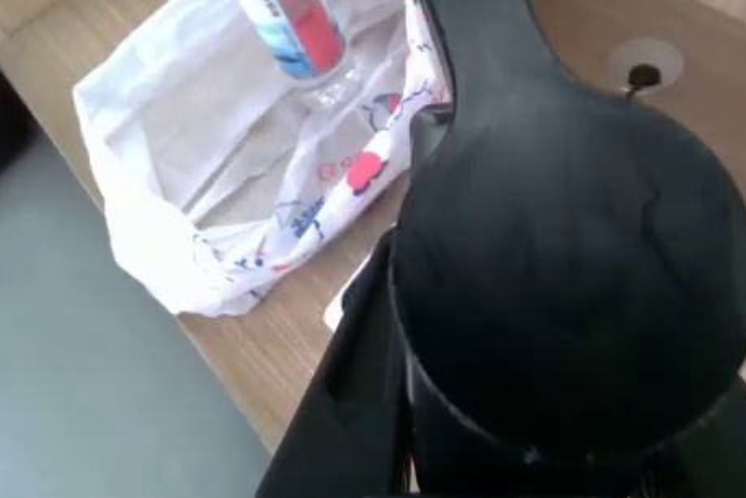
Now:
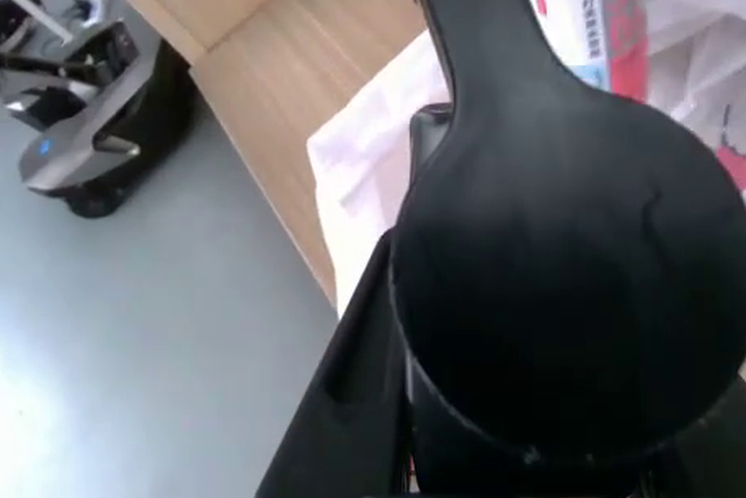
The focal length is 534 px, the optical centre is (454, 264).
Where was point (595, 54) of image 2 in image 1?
[276, 14]
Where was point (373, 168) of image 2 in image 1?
[136, 114]
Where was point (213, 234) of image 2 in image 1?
[59, 244]
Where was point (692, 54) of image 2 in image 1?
[393, 27]
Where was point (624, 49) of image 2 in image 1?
[301, 9]
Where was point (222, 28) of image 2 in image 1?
[23, 15]
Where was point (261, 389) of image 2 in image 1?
[117, 392]
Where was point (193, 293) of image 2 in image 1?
[38, 304]
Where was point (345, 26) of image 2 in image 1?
[141, 15]
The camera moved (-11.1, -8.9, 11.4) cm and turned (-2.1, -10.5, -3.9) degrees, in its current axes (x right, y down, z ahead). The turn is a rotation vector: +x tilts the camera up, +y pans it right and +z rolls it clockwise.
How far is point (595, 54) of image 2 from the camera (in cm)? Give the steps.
In image 1: (276, 14)
Lens distortion: small
Without the rotation = (276, 14) rotated by (2.1, 10.5, 3.9) degrees = (395, -8)
Disparity in x = 395 − 595 = -200 px
Pixels from centre = 395 − 454 = -59 px
Depth = (focal length × move right − pixels from centre × move ahead) ÷ disparity = (534 × (-11.1) − (-59) × 11.4) ÷ (-200) = (-5927.4 − (-672.6)) ÷ (-200) = -5254.8 ÷ (-200) = 26.3 cm
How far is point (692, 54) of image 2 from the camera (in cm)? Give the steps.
In image 1: (393, 27)
Lens distortion: small
Without the rotation = (393, 27) rotated by (2.1, 10.5, 3.9) degrees = (508, 3)
Disparity in x = 508 − 692 = -184 px
Pixels from centre = 508 − 454 = 54 px
Depth = (focal length × move right − pixels from centre × move ahead) ÷ disparity = (534 × (-11.1) − 54 × 11.4) ÷ (-184) = (-5927.4 − 615.6) ÷ (-184) = -6543 ÷ (-184) = 35.6 cm
